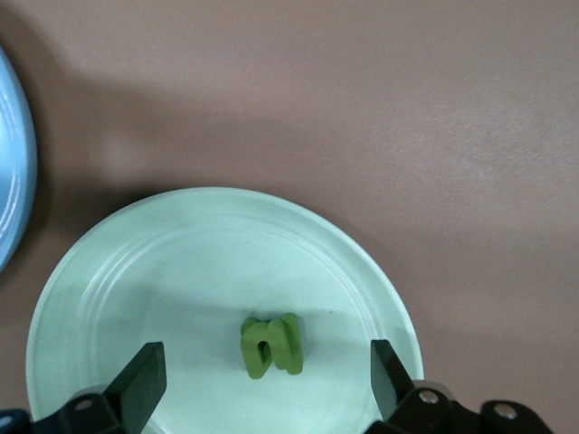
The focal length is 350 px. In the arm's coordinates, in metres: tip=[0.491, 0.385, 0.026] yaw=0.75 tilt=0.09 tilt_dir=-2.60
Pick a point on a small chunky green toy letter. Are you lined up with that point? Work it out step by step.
Small chunky green toy letter: pixel (268, 341)
Where the gripper would land: (271, 336)
Gap right in the picture ≈ -0.002 m
Gap up in the picture ≈ -0.002 m
Picture right, in the arm's axes = (cos(yaw), sin(yaw)) = (cos(0.75), sin(0.75)) = (0.732, 0.682)
Picture up, in the arm's axes = (-sin(yaw), cos(yaw)) = (-0.682, 0.732)
Move = gap right × picture right + gap up × picture up = -0.002 × (0.732, 0.682) + (-0.002) × (-0.682, 0.732) = (0.000, -0.003) m
Goal = tip + move = (0.491, 0.385) + (0.000, -0.003) = (0.491, 0.382) m
Length of the move = √(0.000² + (-0.003)²) = 0.003 m
Lined up (within 0.02 m)? 0.003 < 0.02, so yes
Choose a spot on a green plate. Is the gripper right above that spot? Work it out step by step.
Green plate: pixel (190, 262)
Where the gripper would land: (271, 336)
Gap right in the picture ≈ -0.044 m
Gap up in the picture ≈ 0.035 m
Picture right, in the arm's axes = (cos(yaw), sin(yaw)) = (cos(0.75), sin(0.75)) = (0.732, 0.682)
Picture up, in the arm's axes = (-sin(yaw), cos(yaw)) = (-0.682, 0.732)
Move = gap right × picture right + gap up × picture up = -0.044 × (0.732, 0.682) + 0.035 × (-0.682, 0.732) = (-0.056, -0.004) m
Goal = tip + move = (0.491, 0.385) + (-0.056, -0.004) = (0.435, 0.381) m
Length of the move = √((-0.056)² + (-0.004)²) = 0.056 m
Lined up (within 0.02 m)? 0.056 ≥ 0.02, so no
